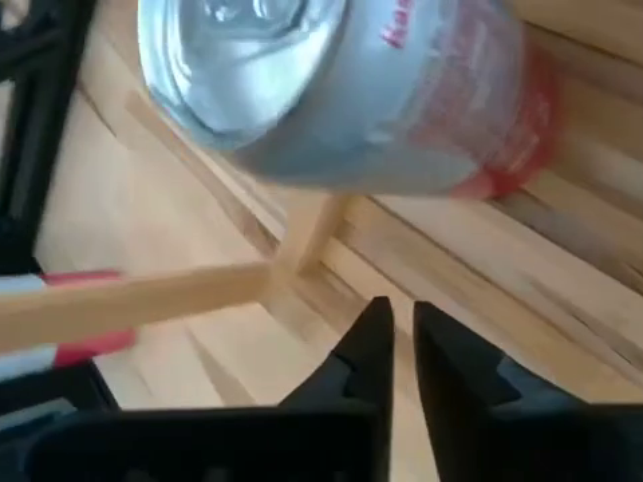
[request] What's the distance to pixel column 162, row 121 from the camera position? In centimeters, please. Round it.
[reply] 32 cm.
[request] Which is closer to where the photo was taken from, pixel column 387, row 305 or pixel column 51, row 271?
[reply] Pixel column 387, row 305.
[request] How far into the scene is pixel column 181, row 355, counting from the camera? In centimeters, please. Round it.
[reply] 32 cm.
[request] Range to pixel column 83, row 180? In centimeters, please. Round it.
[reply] 40 cm.
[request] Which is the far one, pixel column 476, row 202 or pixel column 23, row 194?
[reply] Pixel column 23, row 194.
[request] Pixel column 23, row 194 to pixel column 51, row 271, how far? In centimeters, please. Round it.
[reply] 8 cm.
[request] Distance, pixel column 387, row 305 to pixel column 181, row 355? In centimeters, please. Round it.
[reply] 26 cm.
